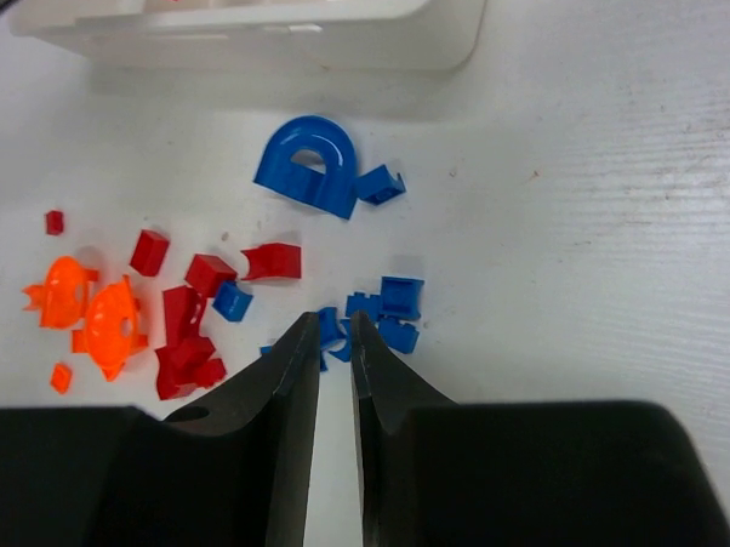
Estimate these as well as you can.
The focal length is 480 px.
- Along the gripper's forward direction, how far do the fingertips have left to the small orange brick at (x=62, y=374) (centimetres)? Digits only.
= 6.9
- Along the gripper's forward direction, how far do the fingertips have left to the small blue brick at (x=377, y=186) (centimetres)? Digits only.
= 7.0
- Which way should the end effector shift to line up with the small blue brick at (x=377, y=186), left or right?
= right
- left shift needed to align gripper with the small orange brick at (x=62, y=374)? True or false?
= true
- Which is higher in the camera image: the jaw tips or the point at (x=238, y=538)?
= the jaw tips
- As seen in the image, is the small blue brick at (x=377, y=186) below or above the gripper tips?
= above
